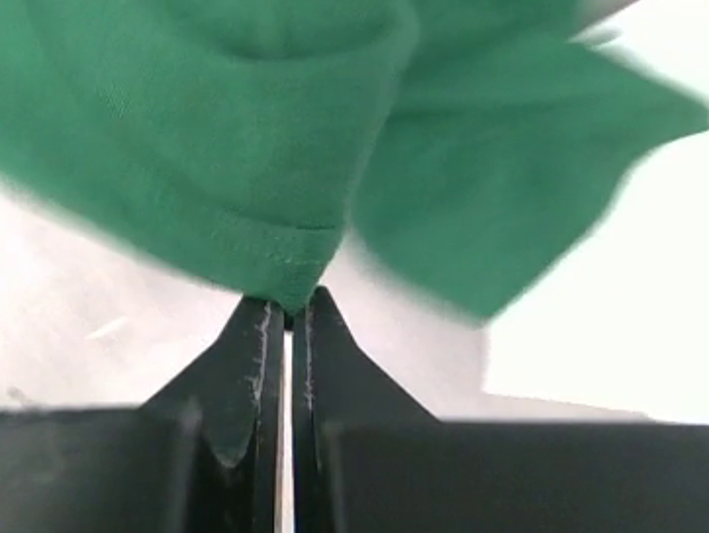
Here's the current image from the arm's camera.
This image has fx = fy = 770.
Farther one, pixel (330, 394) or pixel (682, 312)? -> pixel (682, 312)
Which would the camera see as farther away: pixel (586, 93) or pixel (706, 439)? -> pixel (586, 93)
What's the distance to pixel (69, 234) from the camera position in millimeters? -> ~345 mm
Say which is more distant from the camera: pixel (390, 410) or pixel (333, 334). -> pixel (333, 334)
